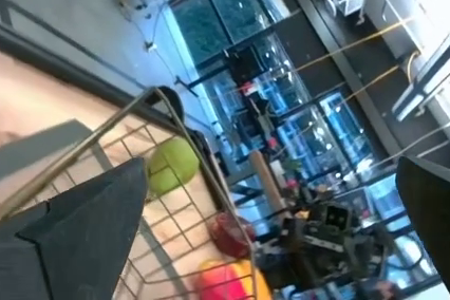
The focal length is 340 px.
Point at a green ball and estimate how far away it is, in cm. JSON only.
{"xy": [172, 166], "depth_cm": 50.0}
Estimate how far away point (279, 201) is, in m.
1.87
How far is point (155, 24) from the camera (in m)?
4.05
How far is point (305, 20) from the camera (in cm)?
400.6
